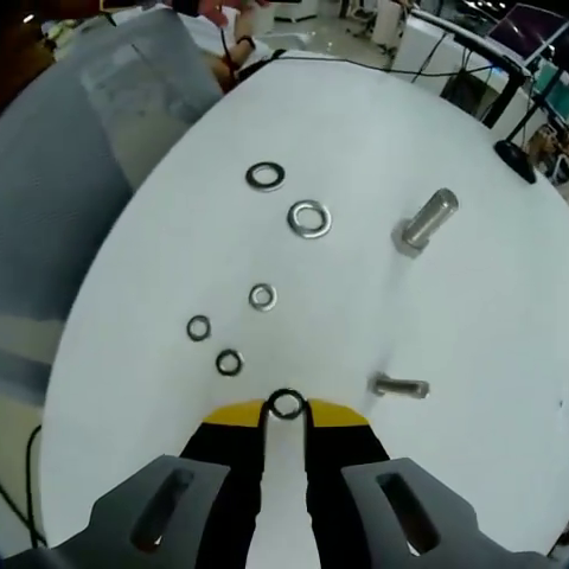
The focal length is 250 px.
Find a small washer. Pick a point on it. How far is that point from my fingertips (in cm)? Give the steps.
Where the fingertips would meet: at (284, 405), depth ≈ 12.5 cm
Small washer: at (264, 186), depth ≈ 20.3 cm
Forward = object depth − fingertip depth = 20.3 − 12.5 = 7.8 cm
Right of the fingertips ≈ -1.5 cm
Down from the fingertips ≈ -15.1 cm
Straight-line distance = √(forward² + right² + down²) = √(7.8² + (-1.5)² + (-15.1)²) = 17.1 cm
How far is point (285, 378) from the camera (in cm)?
16.0
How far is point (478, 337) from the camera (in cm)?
16.8
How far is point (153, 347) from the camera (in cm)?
16.4
